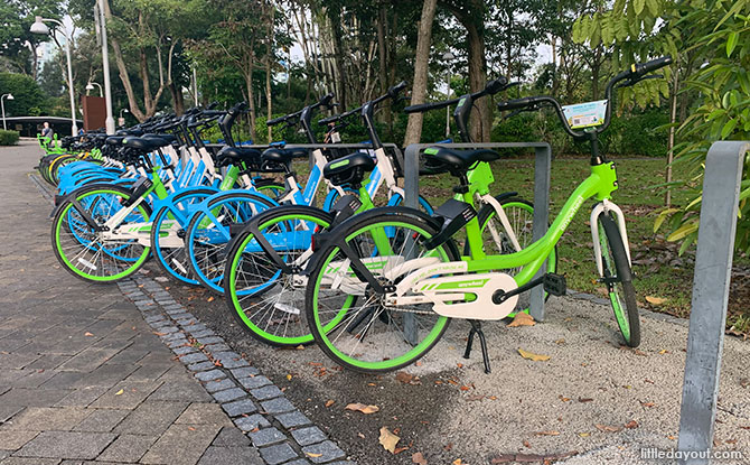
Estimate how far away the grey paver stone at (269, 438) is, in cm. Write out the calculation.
Endpoints: (252, 444), (285, 436)
Actual span ≈ 14.2 cm
Span in the image = √((285 − 252)² + (444 − 436)²) = 34 px
Focal length ≈ 590 px
Depth = focal length × actual span ÷ span in the image = 590 × 14.2 ÷ 34 = 246.4 cm
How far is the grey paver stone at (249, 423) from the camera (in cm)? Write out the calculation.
Endpoints: (236, 426), (267, 419)
Actual span ≈ 13.7 cm
Span in the image = √((267 − 236)² + (426 − 419)²) = 32 px
Depth = focal length × actual span ÷ span in the image = 590 × 13.7 ÷ 32 = 252.6 cm
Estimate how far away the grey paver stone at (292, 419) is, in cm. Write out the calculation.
Endpoints: (274, 416), (311, 422)
Actual span ≈ 16.8 cm
Span in the image = √((311 − 274)² + (422 − 416)²) = 37 px
Depth = focal length × actual span ÷ span in the image = 590 × 16.8 ÷ 37 = 267.9 cm
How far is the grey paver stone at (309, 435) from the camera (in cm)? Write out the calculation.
Endpoints: (291, 432), (326, 438)
Actual span ≈ 15.4 cm
Span in the image = √((326 − 291)² + (438 − 432)²) = 36 px
Depth = focal length × actual span ÷ span in the image = 590 × 15.4 ÷ 36 = 252.4 cm
